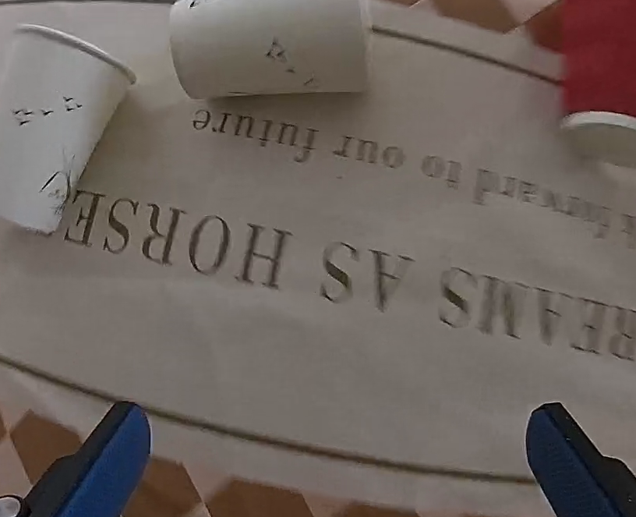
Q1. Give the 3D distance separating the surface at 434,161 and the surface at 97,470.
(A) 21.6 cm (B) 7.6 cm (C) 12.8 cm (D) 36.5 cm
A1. (A) 21.6 cm

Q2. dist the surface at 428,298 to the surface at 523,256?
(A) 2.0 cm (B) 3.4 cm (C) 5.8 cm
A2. (C) 5.8 cm

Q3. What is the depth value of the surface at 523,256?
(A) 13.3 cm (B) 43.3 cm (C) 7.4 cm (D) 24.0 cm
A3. (D) 24.0 cm

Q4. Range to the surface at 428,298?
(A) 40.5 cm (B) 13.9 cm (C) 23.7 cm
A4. (C) 23.7 cm

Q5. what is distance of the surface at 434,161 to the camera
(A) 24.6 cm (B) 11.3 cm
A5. (A) 24.6 cm

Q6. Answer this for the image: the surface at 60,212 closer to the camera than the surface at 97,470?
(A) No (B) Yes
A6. (A) No

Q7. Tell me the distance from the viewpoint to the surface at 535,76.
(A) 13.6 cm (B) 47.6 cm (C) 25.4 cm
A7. (C) 25.4 cm

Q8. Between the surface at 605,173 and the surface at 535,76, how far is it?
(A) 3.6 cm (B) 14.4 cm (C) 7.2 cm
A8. (C) 7.2 cm

